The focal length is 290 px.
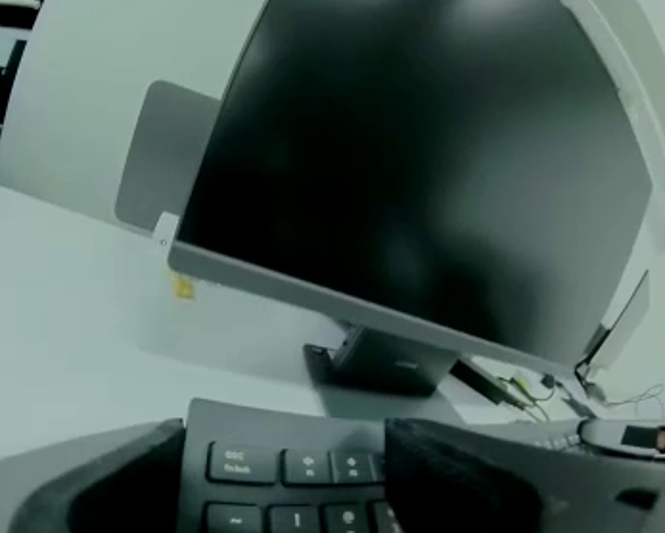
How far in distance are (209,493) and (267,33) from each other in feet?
0.63

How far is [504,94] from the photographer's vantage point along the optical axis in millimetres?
177

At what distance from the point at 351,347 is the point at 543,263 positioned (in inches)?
8.12

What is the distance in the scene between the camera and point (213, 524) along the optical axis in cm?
5.9

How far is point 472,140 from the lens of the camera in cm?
17.9

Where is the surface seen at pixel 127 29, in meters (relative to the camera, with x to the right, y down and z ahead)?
(-0.332, -0.414, 0.340)

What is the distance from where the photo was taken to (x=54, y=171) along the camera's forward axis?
374mm

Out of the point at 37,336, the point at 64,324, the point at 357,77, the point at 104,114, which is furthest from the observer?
the point at 104,114

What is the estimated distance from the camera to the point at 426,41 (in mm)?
148

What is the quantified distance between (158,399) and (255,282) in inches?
5.27

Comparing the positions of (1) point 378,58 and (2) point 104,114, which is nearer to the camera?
(1) point 378,58

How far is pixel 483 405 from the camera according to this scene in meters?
0.44

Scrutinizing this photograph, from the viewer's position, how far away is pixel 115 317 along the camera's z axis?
9.45 inches

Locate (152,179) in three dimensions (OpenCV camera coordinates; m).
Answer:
(-0.281, -0.143, 0.397)

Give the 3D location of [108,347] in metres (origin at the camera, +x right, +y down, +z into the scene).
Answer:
(-0.193, 0.071, 0.201)

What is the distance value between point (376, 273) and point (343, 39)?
5.37 inches

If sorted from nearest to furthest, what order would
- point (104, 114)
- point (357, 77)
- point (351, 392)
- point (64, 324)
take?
point (357, 77), point (64, 324), point (351, 392), point (104, 114)

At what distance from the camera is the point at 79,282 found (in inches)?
9.86

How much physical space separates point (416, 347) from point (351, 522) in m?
0.27

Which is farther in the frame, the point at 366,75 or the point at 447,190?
the point at 447,190

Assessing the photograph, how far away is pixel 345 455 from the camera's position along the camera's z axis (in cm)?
9.2

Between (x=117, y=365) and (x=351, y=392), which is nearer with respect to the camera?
(x=117, y=365)

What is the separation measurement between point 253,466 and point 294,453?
0.01m
